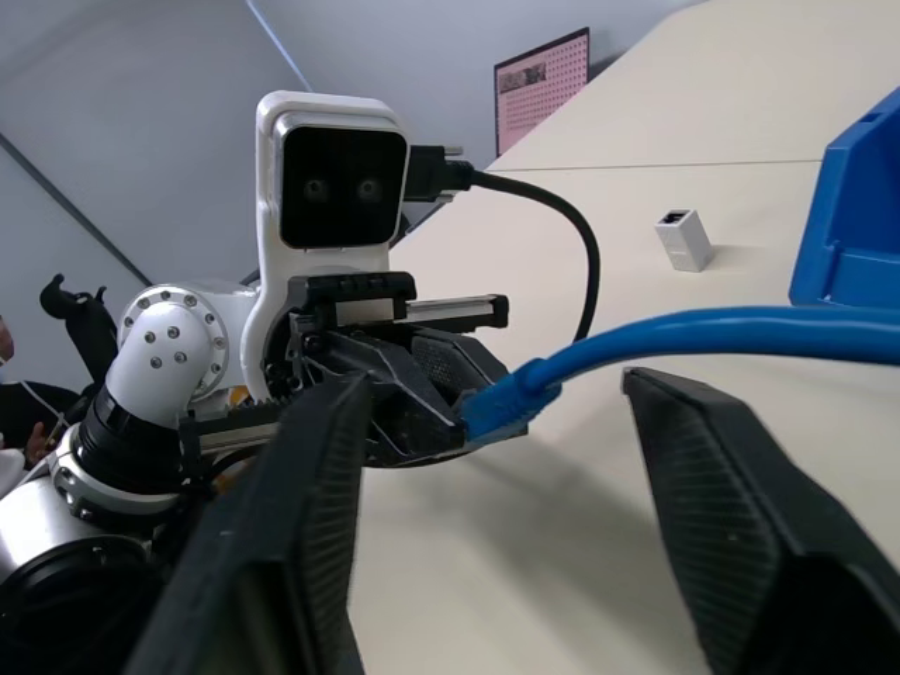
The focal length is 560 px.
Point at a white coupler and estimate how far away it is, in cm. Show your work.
Position in the image: (684, 238)
Edge pixels: (671, 210), (698, 272)
Size in the image = sqrt((698 - 671)^2 + (272 - 210)^2) = 68 px
Real size ≈ 3.9 cm
Depth = focal length * real size / size in the image = 560 * 3.9 / 68 = 32.1 cm
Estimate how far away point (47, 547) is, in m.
0.256
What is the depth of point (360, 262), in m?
0.193
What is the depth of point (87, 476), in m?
0.268
